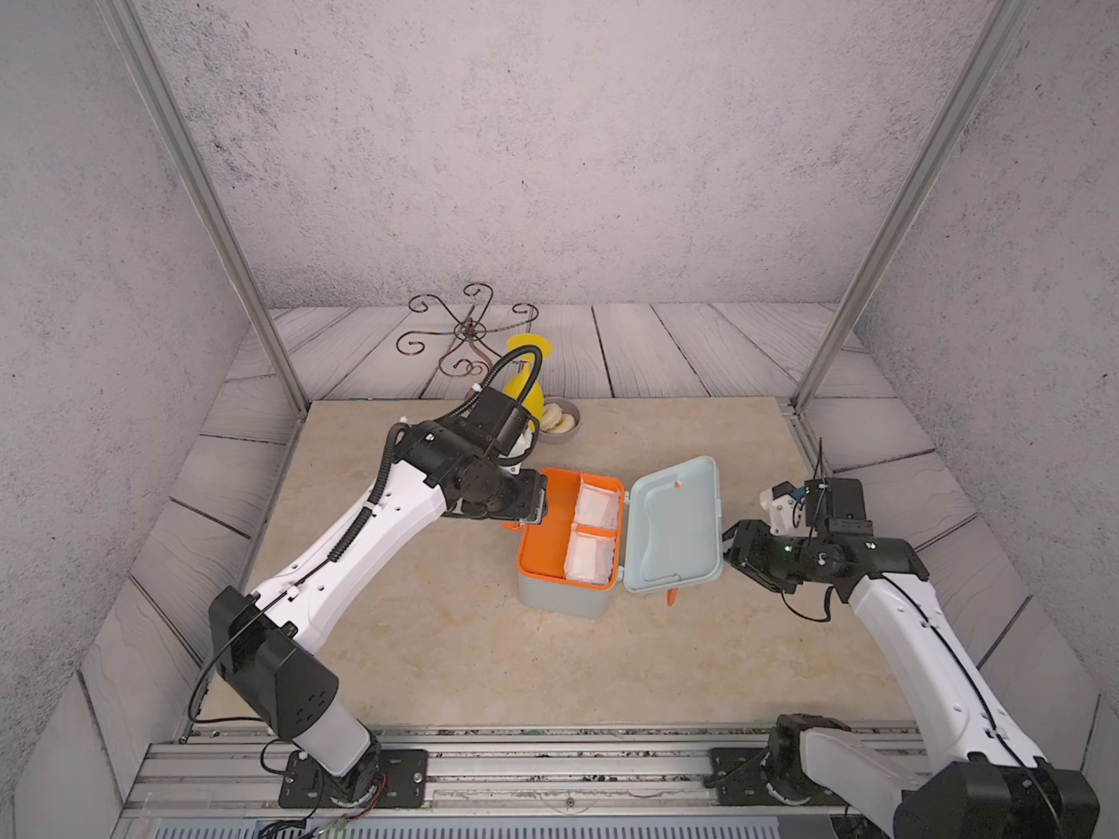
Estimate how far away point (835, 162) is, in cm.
87.2
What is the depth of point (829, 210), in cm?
92.9
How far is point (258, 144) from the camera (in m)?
0.848
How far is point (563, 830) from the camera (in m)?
0.709
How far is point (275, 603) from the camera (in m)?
0.433
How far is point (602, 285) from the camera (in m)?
1.049
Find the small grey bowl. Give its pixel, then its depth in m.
(568, 407), 1.141 m
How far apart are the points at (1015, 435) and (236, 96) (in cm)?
122.7
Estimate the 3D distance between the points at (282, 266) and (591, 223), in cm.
58.8
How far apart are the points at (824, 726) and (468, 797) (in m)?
0.479
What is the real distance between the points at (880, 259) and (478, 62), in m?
0.776
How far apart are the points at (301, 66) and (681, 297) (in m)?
0.755
